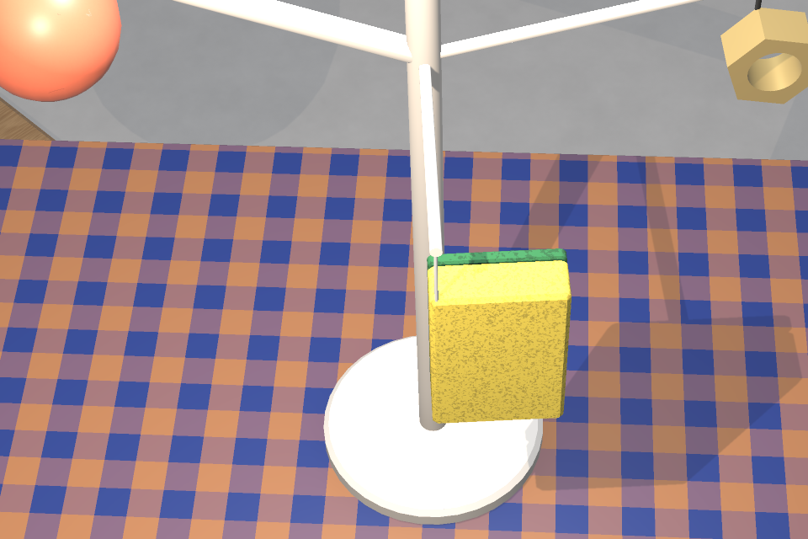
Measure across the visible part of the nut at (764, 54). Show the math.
True size ≈ 4.4 cm
Opposite edges: (764, 8), (764, 101)
Size in the image = 101 − 8 = 93 px
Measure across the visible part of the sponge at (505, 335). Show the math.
True size ≈ 6.1 cm
Opposite edges: (429, 339), (568, 332)
Size in the image = √((568 − 429)² + (339 − 332)²) = 139 px
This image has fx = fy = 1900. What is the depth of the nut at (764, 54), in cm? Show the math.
Depth = focal length × true size / size in the image = 1900 × 4.4 / 93 = 89.9 cm
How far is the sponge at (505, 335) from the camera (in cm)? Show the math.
Depth = focal length × true size / size in the image = 1900 × 6.1 / 139 = 83.4 cm
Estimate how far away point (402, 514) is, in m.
1.058
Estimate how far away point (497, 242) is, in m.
1.191
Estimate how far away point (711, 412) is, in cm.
110.7
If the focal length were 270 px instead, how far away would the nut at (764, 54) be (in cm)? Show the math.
Depth = focal length × true size / size in the image = 270 × 4.4 / 93 = 12.8 cm
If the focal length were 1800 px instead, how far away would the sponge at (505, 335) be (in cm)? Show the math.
Depth = focal length × true size / size in the image = 1800 × 6.1 / 139 = 79.0 cm
